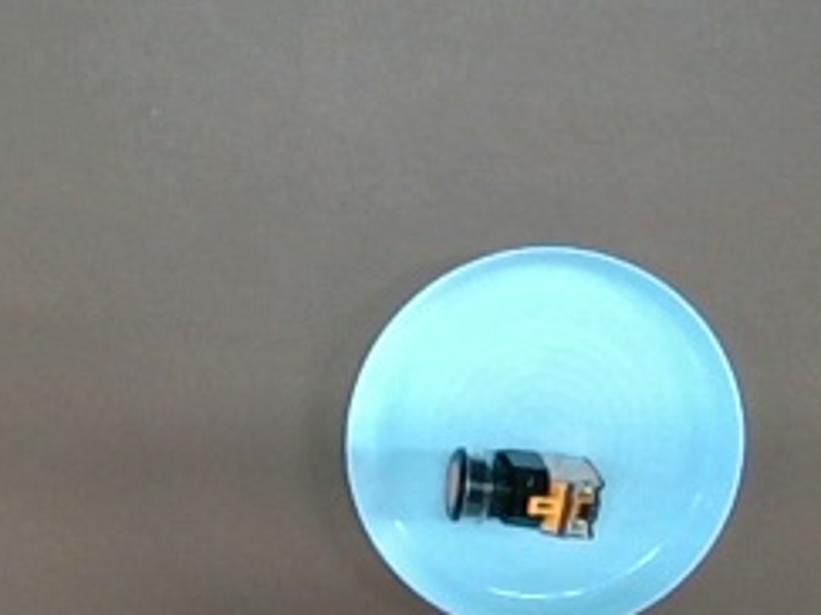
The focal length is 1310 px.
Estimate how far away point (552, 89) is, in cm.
60.2
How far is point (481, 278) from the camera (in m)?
0.605
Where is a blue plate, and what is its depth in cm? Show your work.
Position in the image: (562, 349)
Opposite edges: (405, 581), (684, 301)
Apparent span = √((684 - 405)² + (581 - 301)²) = 395 px
Physical span ≈ 18.5 cm
Depth = focal length × physical span / apparent span = 1310 × 18.5 / 395 = 61.4 cm
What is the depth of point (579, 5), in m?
0.596
